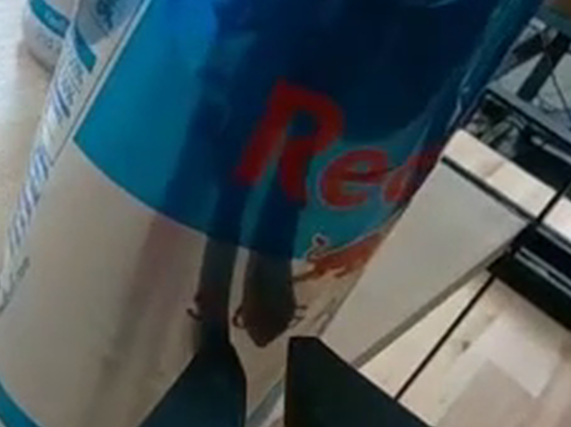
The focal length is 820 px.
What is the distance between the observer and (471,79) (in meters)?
0.096

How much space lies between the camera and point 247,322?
108mm

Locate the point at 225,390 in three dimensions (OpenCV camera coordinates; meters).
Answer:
(-0.007, 0.019, 0.088)

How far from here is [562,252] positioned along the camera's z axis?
0.589 meters

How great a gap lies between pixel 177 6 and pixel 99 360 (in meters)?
0.051

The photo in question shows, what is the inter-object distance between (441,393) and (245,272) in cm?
36.3

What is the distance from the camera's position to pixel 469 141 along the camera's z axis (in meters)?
0.718

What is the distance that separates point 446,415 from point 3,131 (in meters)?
0.300

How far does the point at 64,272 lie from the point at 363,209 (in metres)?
0.041

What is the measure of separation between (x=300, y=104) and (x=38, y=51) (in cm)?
17.2

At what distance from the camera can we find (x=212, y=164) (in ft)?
0.312

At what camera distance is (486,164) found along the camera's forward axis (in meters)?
0.683

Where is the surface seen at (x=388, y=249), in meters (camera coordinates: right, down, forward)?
(0.029, 0.011, 0.242)

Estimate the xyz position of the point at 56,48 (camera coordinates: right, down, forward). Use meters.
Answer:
(-0.068, -0.049, 0.236)

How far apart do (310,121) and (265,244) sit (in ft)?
0.057

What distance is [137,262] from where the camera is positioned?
103mm

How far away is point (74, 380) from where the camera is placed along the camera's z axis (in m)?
0.115

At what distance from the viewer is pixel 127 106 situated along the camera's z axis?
0.097 metres
